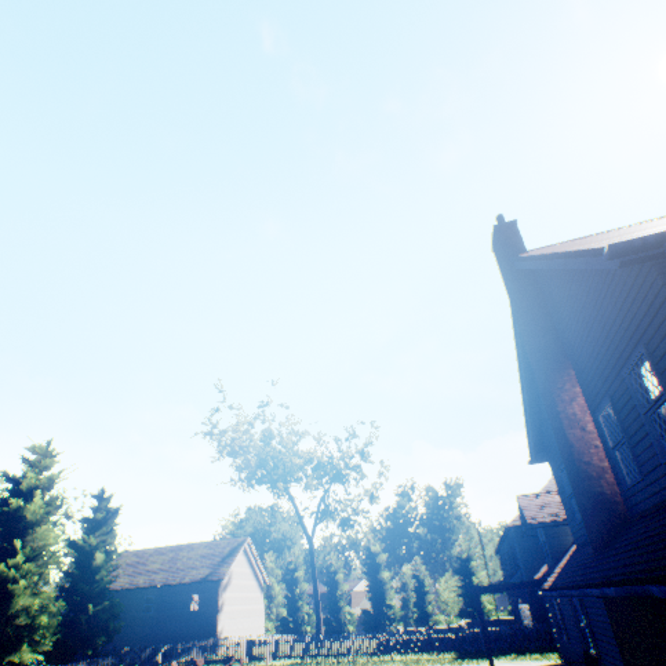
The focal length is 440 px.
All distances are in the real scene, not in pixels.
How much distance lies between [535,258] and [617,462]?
14.7 ft

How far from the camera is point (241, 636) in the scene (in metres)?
37.7

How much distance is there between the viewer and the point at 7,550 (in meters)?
23.7

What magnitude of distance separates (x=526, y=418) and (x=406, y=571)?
66.9 meters

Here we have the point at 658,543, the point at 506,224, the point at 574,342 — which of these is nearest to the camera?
the point at 658,543

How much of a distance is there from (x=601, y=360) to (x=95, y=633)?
113 ft

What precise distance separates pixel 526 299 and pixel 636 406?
476cm

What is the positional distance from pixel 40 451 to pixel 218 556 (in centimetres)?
2309

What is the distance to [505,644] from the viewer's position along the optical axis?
23461mm

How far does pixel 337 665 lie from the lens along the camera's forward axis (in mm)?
22179

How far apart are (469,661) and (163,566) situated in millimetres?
34109

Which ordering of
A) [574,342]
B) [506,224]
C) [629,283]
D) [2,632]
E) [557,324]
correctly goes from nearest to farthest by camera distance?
[629,283], [574,342], [557,324], [506,224], [2,632]

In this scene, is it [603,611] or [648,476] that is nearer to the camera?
[648,476]

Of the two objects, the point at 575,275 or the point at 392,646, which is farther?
the point at 392,646

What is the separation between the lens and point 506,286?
1281cm

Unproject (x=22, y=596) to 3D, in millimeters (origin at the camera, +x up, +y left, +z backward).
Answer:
(-13997, 16459, -21413)

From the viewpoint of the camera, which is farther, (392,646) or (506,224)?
(392,646)

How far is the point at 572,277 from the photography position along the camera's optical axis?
9322mm

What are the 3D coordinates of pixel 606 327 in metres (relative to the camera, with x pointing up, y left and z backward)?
(0.04, -4.85, -8.12)

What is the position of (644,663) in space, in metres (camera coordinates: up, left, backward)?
(-5.81, -5.43, -7.35)

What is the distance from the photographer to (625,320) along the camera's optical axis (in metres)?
7.33

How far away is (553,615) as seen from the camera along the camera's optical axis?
1890 centimetres

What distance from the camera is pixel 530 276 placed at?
12.0 m
